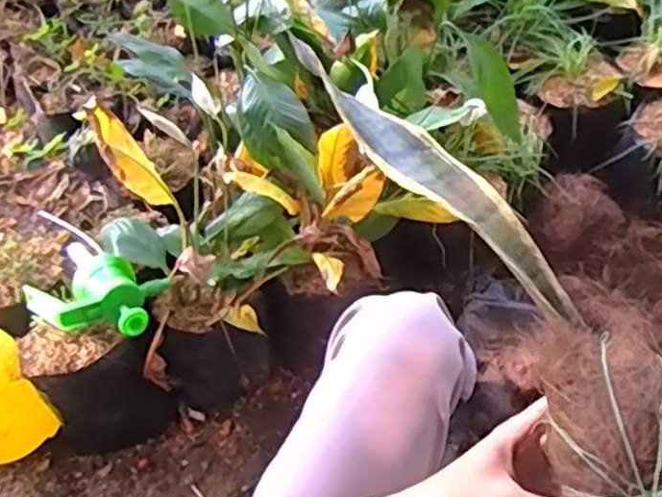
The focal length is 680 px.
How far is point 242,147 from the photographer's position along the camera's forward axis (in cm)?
94.4

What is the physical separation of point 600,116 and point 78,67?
0.958 m

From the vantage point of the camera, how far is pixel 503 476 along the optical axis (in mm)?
368

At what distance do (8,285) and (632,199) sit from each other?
0.910m

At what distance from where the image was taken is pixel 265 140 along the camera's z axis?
0.913 meters

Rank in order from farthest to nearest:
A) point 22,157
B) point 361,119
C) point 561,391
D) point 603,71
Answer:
point 22,157 > point 603,71 > point 361,119 > point 561,391

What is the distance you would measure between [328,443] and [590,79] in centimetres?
81.2

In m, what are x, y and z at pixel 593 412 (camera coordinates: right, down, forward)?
(0.127, 0.079, 0.332)

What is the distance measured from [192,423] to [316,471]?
49.0cm

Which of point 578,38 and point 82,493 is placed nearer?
point 82,493

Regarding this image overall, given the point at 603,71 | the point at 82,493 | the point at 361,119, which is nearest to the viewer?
the point at 361,119

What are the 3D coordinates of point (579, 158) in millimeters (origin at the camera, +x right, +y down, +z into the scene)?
(403, -146, 1081)

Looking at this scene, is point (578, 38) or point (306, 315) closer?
point (306, 315)

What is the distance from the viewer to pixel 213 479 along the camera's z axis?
2.979 feet

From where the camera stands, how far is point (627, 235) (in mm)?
1023

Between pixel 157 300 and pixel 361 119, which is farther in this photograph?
pixel 157 300

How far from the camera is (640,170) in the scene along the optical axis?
3.251 feet

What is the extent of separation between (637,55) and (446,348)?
801 mm

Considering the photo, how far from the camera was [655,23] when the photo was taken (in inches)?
43.01

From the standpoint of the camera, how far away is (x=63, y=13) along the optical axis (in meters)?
1.405

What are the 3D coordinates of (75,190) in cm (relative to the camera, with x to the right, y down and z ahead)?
(-48.2, -11.1, 130.3)

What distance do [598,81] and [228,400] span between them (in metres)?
0.748

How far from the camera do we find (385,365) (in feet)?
1.686
